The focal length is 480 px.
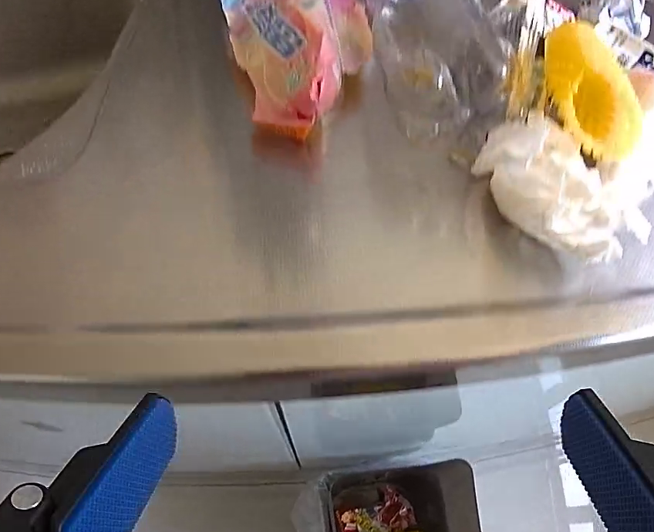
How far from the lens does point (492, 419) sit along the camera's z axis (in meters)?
0.462

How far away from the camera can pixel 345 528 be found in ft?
2.282

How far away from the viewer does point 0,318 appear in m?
0.168

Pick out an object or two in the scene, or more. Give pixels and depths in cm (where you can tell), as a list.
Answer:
- clear plastic bottle (433, 52)
- yellow foam net (591, 90)
- steel table (217, 260): 18.5 cm
- pink snack bag (294, 44): 20.7 cm

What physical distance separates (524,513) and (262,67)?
96.7cm

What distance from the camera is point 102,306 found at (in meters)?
0.173

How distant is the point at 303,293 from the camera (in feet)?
0.587

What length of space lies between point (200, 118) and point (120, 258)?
83 mm

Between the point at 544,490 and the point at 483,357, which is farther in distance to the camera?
the point at 544,490

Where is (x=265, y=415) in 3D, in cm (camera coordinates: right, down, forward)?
(-4.5, 10.6, 32.6)

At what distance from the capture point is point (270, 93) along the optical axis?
0.210m

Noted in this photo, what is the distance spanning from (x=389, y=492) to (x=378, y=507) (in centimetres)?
3.4

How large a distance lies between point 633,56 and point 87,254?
33.3 cm

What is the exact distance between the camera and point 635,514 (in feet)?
0.207

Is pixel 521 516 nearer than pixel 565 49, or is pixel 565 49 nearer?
pixel 565 49

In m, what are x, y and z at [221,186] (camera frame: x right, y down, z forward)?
(-0.046, -0.035, 0.203)

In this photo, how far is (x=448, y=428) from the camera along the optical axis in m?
0.476

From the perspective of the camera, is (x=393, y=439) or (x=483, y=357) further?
(x=393, y=439)
